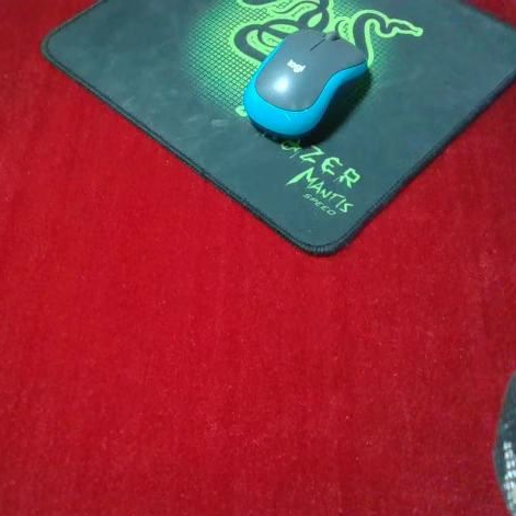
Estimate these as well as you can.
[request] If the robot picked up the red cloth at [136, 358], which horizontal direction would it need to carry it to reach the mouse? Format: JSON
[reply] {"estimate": "right"}
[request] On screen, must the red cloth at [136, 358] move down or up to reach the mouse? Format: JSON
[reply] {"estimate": "up"}
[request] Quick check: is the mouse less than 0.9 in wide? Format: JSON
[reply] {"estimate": false}
